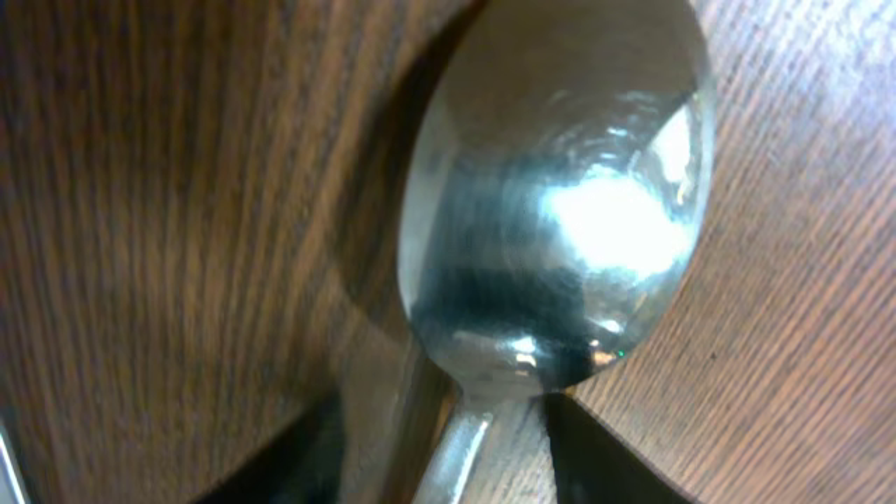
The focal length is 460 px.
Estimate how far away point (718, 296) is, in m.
0.081
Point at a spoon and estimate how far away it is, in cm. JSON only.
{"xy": [557, 189], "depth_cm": 6.3}
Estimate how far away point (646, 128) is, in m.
0.061
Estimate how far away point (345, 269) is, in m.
0.079
